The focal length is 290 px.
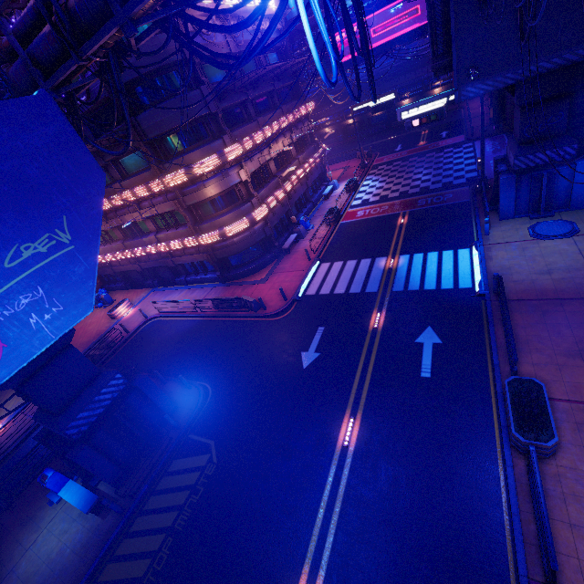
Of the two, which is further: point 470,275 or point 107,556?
point 470,275

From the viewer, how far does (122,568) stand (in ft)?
33.9

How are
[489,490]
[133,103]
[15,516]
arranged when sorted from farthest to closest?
1. [133,103]
2. [15,516]
3. [489,490]

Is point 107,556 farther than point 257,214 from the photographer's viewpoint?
No

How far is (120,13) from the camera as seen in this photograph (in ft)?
26.6

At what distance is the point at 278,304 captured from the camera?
1980cm

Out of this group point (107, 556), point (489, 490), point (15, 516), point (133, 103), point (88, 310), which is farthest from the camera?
point (133, 103)

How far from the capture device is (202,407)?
49.5ft

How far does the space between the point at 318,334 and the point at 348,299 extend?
311 cm

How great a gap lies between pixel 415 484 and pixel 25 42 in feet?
69.1

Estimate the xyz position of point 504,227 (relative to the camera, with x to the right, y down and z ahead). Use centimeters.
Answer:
(1279, -388, 1761)

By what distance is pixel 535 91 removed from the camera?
1455cm

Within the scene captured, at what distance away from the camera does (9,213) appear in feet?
27.2

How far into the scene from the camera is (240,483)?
11242mm

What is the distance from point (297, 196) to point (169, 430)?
2316cm

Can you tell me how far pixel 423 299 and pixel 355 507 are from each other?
1026cm

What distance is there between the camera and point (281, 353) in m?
16.2

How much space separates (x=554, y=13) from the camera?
487 inches

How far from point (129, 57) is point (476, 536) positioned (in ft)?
62.8

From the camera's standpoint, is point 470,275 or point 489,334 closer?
point 489,334

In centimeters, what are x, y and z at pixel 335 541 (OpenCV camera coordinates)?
(131, 753, 880)

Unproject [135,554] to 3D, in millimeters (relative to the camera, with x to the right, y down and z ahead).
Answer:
(-5657, 9483, 10555)

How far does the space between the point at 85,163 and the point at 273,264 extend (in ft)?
52.9
